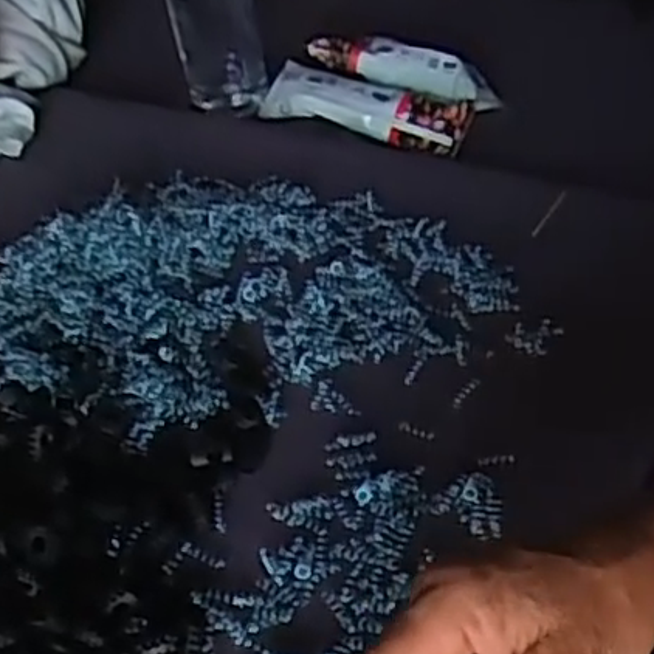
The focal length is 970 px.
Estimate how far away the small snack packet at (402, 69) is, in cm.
69.3
